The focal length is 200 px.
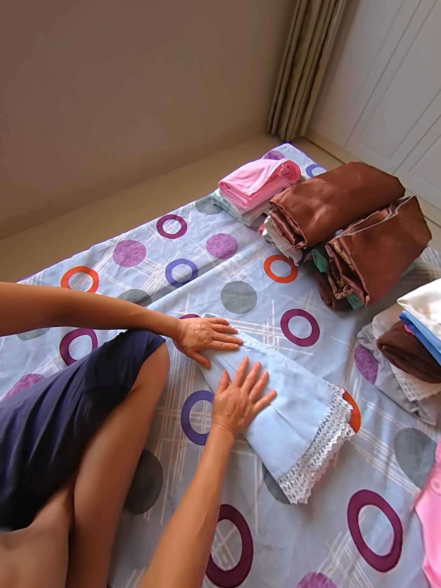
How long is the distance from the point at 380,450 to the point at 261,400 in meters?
0.245

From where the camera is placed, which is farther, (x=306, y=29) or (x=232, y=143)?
(x=232, y=143)

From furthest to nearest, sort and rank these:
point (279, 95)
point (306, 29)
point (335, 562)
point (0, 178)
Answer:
point (279, 95)
point (306, 29)
point (0, 178)
point (335, 562)

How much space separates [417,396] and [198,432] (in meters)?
0.441

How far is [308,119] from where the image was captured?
4.305ft

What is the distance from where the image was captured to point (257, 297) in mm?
526

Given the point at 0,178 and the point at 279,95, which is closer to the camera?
the point at 0,178

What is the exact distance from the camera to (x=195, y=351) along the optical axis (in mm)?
426

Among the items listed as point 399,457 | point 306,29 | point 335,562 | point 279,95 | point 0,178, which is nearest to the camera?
point 335,562

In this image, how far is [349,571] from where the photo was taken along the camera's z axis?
0.322 m

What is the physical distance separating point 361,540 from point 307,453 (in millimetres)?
159

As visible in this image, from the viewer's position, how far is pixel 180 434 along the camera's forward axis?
39.9cm

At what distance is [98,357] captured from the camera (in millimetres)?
340

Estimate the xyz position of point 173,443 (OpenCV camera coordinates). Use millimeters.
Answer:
(-92, 293, 390)

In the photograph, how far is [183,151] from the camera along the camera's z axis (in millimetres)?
1318

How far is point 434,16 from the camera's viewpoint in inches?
31.93

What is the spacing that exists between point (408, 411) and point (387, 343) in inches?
6.61

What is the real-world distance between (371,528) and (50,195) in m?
1.589

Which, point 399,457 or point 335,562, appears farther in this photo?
point 399,457

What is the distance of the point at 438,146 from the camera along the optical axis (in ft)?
3.170

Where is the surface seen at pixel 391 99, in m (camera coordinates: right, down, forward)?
(0.880, -1.004, 1.023)

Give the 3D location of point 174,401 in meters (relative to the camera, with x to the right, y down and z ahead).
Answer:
(-0.099, 0.230, 0.427)

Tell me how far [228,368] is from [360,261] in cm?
34.1
